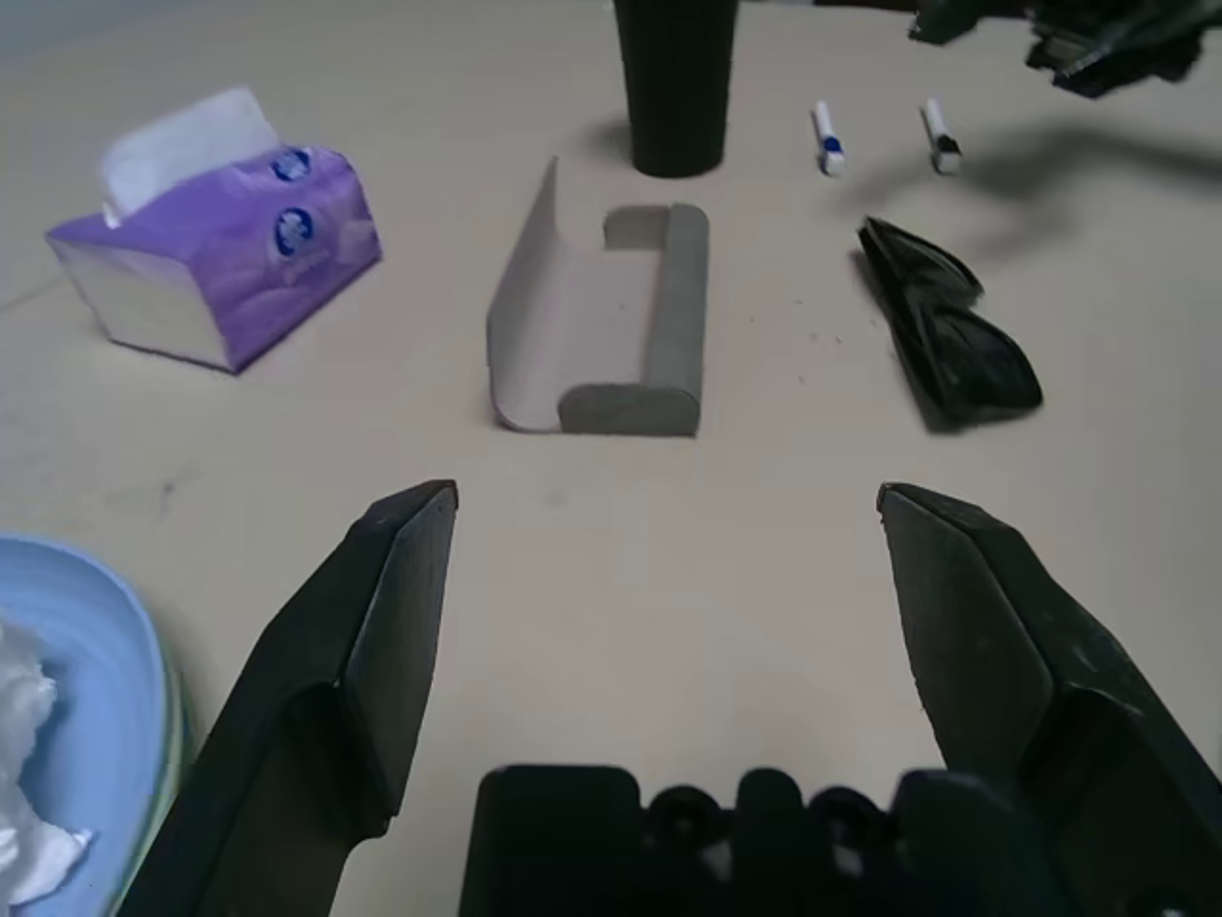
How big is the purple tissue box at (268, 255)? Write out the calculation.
Real size ≈ 14.1 cm
Edges: (99, 315), (370, 219)
Size in the image = √((370 - 99)² + (315 - 219)²) = 288 px
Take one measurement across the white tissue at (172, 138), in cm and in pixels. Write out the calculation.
Real size ≈ 3.0 cm
Edges: (162, 117), (191, 177)
Size in the image = √((191 - 162)² + (177 - 117)²) = 67 px
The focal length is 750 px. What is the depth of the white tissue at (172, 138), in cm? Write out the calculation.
Distance from the camera = focal length × real size / size in the image = 750 × 3.0 / 67 = 33.6 cm
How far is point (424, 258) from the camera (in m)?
0.421
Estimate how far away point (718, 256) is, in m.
0.398
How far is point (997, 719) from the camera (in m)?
0.085
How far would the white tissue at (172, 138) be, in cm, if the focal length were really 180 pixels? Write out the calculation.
Distance from the camera = focal length × real size / size in the image = 180 × 3.0 / 67 = 8.1 cm
